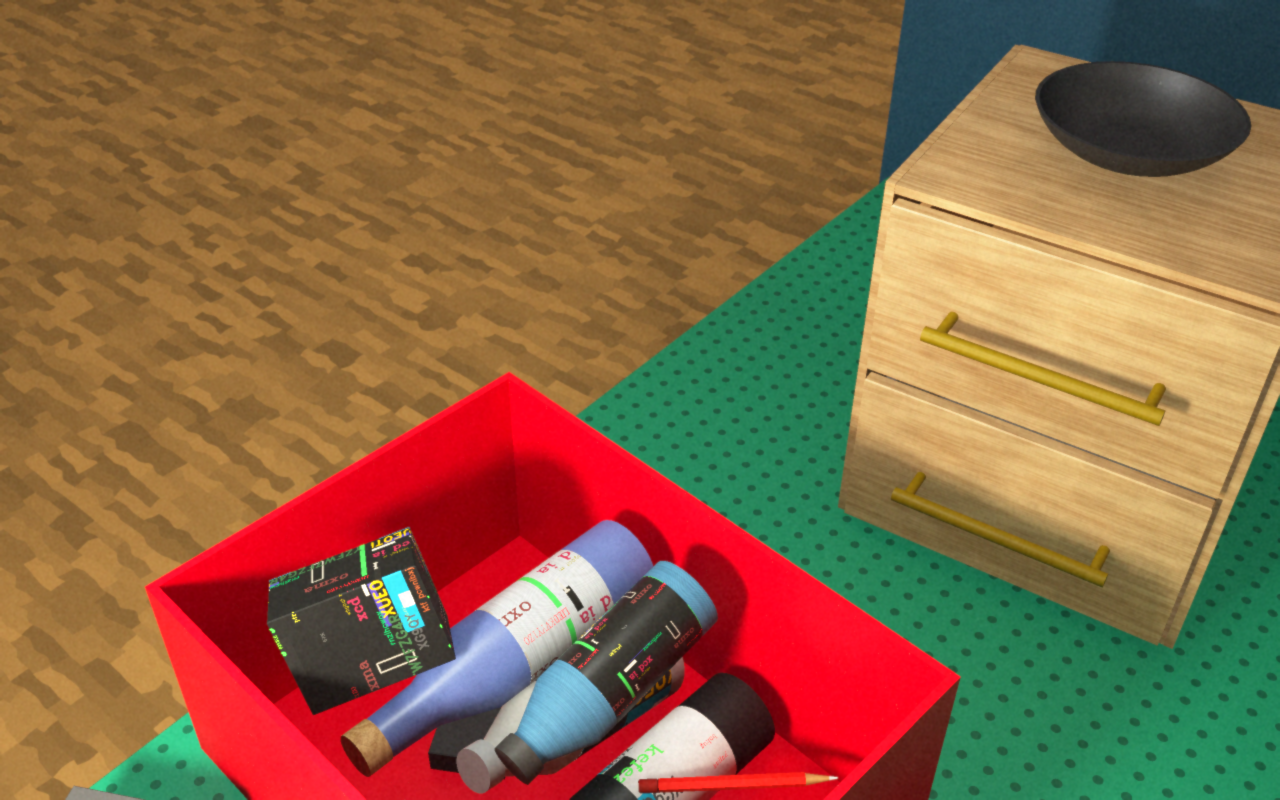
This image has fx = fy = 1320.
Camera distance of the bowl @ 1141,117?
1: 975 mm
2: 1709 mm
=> 1
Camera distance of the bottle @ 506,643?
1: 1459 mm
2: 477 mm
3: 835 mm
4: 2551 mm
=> 3
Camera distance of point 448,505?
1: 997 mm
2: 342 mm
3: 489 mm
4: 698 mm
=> 1
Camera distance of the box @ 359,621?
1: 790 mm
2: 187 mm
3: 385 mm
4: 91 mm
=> 1
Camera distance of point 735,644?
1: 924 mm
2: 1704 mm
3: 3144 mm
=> 1
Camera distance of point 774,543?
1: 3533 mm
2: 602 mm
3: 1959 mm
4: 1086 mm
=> 4
